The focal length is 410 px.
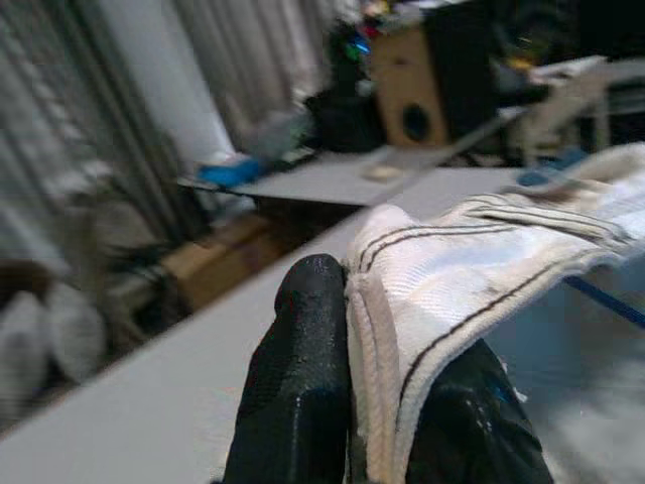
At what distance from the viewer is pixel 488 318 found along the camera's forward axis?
0.215 ft

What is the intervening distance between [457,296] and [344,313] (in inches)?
0.78

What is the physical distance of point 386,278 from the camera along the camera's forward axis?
75 millimetres

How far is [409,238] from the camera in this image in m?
0.090

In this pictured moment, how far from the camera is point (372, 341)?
0.062 m

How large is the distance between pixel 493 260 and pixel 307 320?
0.155 feet

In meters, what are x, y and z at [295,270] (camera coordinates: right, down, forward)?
(-0.006, 0.005, 0.081)

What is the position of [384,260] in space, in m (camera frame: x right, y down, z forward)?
(0.012, 0.003, 0.081)

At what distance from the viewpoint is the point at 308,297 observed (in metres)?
0.070

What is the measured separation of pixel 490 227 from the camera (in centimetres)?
10.5

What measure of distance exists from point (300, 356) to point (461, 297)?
0.097 feet

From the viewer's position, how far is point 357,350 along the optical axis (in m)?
0.063

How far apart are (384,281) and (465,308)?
1.4 cm

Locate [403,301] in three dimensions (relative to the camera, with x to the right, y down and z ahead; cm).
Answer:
(1.3, 1.0, 6.9)

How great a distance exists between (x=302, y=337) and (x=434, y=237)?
44 mm

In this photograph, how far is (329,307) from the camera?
6.8 cm

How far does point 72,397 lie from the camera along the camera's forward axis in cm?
70.9
